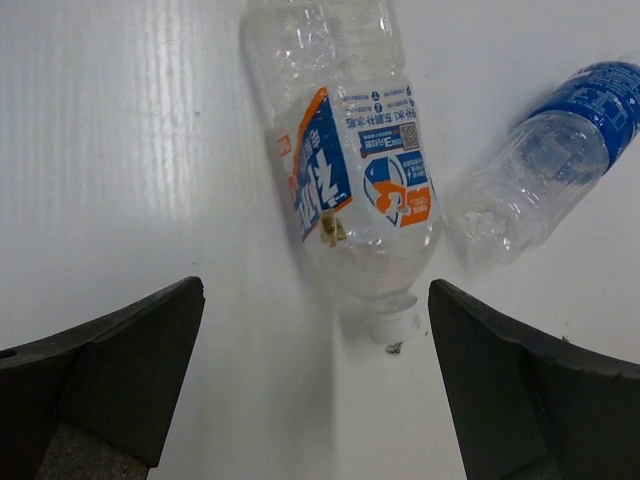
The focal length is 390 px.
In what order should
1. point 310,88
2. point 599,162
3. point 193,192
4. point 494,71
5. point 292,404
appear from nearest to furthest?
point 310,88
point 193,192
point 292,404
point 599,162
point 494,71

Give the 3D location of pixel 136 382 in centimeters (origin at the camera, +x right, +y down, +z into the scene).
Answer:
(-4.9, 3.7, 10.0)

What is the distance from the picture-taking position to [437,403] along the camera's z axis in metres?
0.269

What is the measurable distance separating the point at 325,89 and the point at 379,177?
1.76 inches

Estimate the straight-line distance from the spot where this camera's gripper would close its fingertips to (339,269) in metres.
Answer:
0.043

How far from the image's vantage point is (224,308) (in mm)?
210

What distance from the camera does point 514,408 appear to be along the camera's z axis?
3.16 inches

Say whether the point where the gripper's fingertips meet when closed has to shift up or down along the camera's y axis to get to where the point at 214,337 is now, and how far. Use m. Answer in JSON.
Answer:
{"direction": "down", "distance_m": 0.034}

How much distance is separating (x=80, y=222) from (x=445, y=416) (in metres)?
0.255

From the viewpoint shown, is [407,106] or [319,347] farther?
[319,347]

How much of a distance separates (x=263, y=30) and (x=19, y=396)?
0.689ft

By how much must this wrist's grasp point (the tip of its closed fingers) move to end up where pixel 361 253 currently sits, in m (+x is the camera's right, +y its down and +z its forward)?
(0.021, -0.012, 0.030)

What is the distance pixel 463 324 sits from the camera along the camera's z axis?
0.110m

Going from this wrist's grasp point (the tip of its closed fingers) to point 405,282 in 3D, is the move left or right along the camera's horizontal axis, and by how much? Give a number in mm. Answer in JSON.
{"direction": "right", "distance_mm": 43}

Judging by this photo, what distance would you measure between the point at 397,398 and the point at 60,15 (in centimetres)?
27.8

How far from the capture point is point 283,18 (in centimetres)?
22.2

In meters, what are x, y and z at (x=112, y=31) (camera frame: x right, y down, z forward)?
(-0.105, -0.099, 0.188)

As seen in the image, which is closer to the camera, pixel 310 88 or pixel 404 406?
pixel 310 88

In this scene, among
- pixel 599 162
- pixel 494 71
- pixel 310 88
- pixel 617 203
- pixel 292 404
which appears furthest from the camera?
pixel 617 203

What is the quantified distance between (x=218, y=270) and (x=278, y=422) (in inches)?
3.72

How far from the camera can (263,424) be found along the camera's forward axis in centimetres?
22.0

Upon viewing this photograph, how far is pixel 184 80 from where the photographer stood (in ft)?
0.660

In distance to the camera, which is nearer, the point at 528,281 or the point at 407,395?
the point at 407,395

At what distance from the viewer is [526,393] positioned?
0.246 ft

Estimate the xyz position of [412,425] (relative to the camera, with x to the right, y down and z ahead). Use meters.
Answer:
(0.056, 0.126, 0.261)

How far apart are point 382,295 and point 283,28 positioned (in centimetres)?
15.9

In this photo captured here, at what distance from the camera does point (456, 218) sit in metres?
0.270
